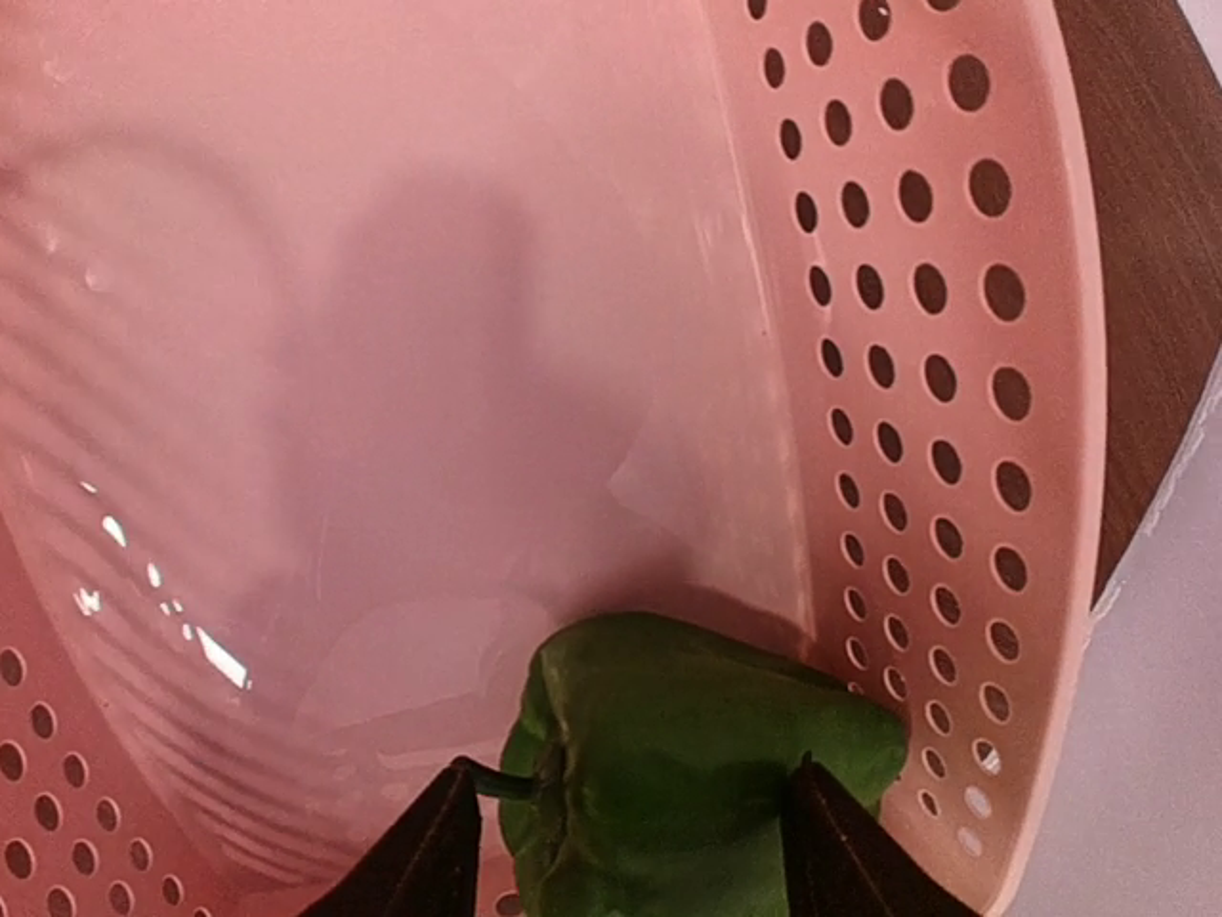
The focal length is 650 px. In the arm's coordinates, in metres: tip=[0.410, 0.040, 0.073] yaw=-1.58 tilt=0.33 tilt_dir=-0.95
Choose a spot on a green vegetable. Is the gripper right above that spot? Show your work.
Green vegetable: at (659, 740)
Going straight down, the gripper lands at: (609, 751)
Gap right in the picture ≈ 0.009 m
Gap up in the picture ≈ 0.001 m
Picture right, in the arm's axes = (cos(yaw), sin(yaw)) = (cos(-1.58), sin(-1.58)) = (-0.009, -1.000)
Picture up, in the arm's axes = (-sin(yaw), cos(yaw)) = (1.000, -0.009)
Move = gap right × picture right + gap up × picture up = 0.009 × (-0.009, -1.000) + 0.001 × (1.000, -0.009) = (0.001, -0.009) m
Goal = tip + move = (0.410, 0.040) + (0.001, -0.009) = (0.411, 0.031) m
Length of the move = √(0.001² + (-0.009)²) = 0.009 m
Lined up (within 0.02 m)? 0.009 < 0.02, so yes
